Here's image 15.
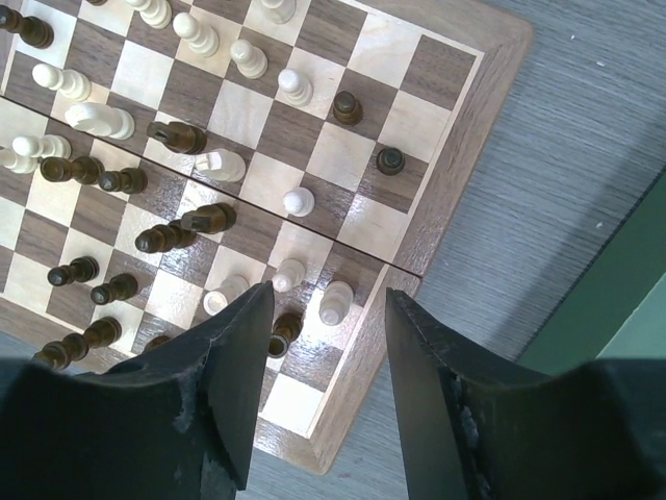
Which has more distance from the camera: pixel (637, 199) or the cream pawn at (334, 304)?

Pixel (637, 199)

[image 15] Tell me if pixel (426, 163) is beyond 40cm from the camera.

No

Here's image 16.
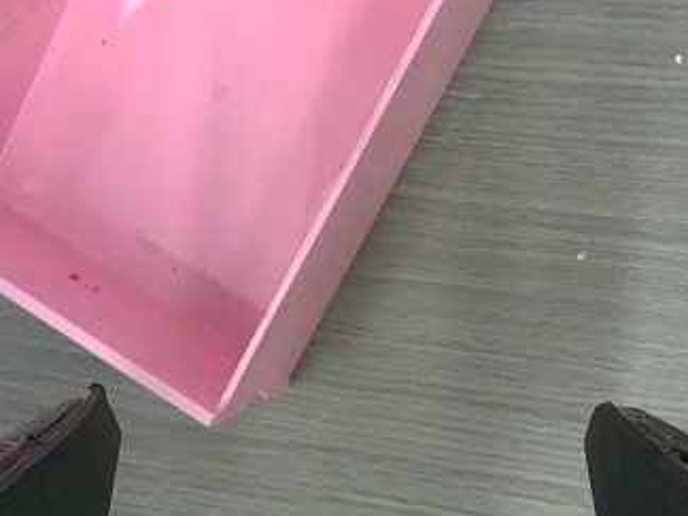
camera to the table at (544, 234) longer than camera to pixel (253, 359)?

Yes

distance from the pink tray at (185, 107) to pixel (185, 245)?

5.1cm

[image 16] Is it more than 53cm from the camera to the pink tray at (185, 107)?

No

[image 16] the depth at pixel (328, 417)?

30.4cm

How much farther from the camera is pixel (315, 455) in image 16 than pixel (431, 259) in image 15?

7.8cm

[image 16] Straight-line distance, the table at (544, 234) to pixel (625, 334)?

4.4cm

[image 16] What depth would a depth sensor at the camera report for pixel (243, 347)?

30.6cm

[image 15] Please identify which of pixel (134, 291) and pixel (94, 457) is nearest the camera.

Pixel (94, 457)

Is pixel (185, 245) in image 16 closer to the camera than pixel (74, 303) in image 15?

No

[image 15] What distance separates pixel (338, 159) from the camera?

22.3cm

